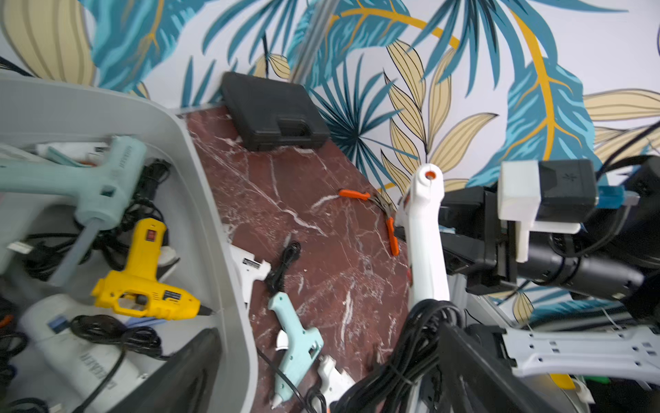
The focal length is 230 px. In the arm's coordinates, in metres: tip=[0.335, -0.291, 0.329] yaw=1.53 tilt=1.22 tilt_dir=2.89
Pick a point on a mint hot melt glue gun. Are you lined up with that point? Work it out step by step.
Mint hot melt glue gun: pixel (306, 341)
Going straight down, the gripper lands at: (209, 386)
Error right in the picture ≈ 0.124 m
Error up in the picture ≈ 0.057 m
Picture right, in the arm's axes = (cos(yaw), sin(yaw)) = (cos(1.53), sin(1.53)) = (0.041, 0.999)
Picture up, in the arm's axes = (-sin(yaw), cos(yaw)) = (-0.999, 0.041)
Move = error right × picture right + error up × picture up = 0.124 × (0.041, 0.999) + 0.057 × (-0.999, 0.041) = (-0.052, 0.126) m
Goal = tip + move = (0.335, -0.291) + (-0.052, 0.126) = (0.283, -0.165) m
Length of the move = √((-0.052)² + 0.126²) = 0.136 m
Lined up (within 0.02 m)? 0.136 ≥ 0.02, so no
